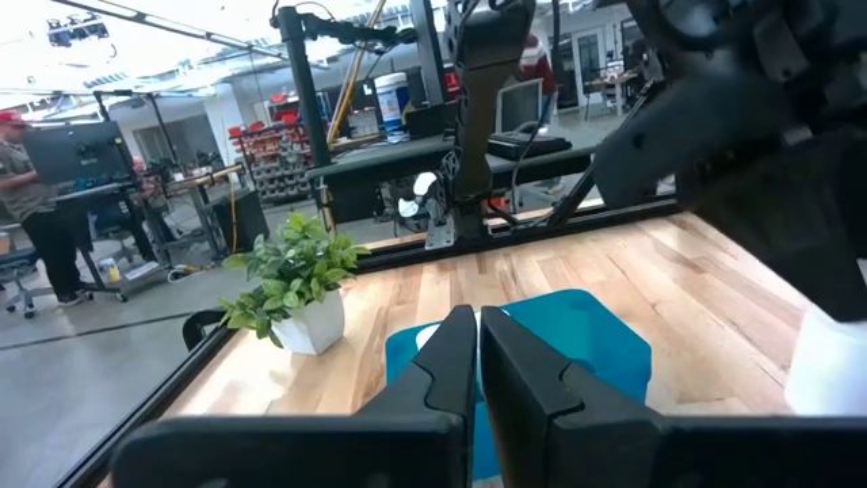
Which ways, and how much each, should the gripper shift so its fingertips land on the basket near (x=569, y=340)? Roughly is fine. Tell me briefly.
To get to the basket near (x=569, y=340): 10 cm right, 14 cm down and 22 cm forward.

